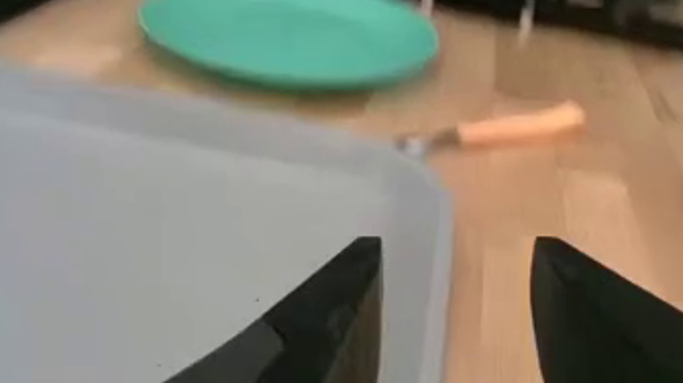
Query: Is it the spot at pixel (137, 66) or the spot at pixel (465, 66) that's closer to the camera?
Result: The spot at pixel (137, 66) and the spot at pixel (465, 66) differ in depth, and the closer of them is the spot at pixel (137, 66).
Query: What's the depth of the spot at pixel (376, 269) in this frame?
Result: Looking through the camera, the spot at pixel (376, 269) is about 3.7 inches away.
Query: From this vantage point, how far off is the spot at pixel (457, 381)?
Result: The depth at the spot at pixel (457, 381) is 11.3 inches.
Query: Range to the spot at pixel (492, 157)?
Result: The camera sees the spot at pixel (492, 157) at a depth of 18.1 inches.
